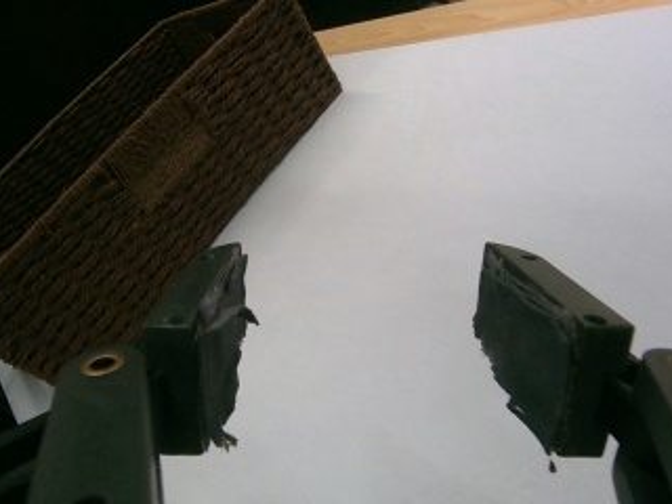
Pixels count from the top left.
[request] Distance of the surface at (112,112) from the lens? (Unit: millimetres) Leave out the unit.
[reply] 551
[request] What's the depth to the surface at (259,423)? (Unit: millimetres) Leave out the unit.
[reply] 269
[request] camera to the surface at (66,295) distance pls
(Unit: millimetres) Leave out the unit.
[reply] 330
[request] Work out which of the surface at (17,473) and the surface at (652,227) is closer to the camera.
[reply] surface at (17,473)
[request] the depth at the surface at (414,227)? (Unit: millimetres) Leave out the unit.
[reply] 303
